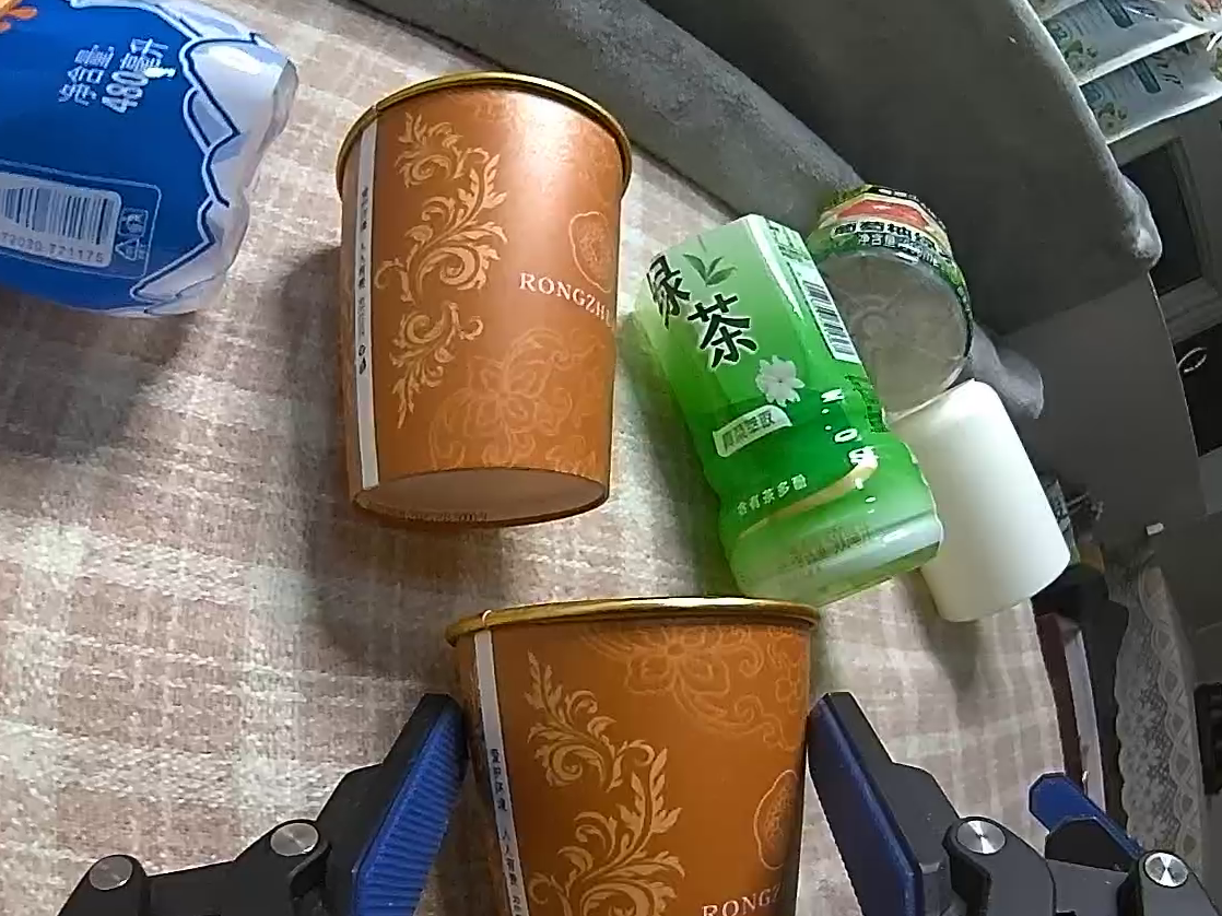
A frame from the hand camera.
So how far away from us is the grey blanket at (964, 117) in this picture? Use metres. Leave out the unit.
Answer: 0.288
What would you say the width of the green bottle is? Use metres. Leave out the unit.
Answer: 0.056
